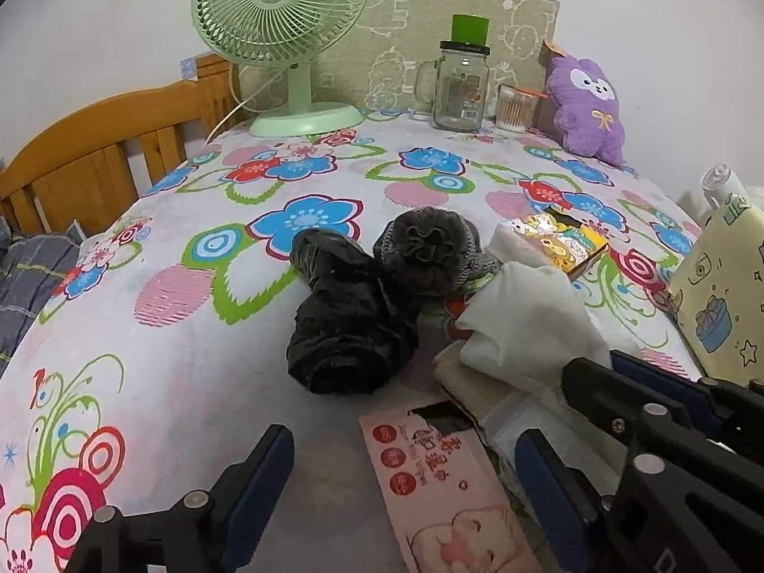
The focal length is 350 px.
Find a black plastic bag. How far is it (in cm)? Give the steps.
Position in the image: (356, 328)
Edges: (297, 310), (417, 315)
Size in pixels = √((417 - 297)² + (315 - 310)²) = 120 px
Real size ≈ 4.9 cm
Depth = focal length · real size / size in pixels = 350 · 4.9 / 120 = 14.3 cm
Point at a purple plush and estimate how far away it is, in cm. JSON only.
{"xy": [585, 98], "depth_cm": 40.5}
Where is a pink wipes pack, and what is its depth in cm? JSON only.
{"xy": [472, 564], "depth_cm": 9.3}
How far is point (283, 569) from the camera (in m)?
0.093
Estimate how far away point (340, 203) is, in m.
0.256
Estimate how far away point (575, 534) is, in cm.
6.2
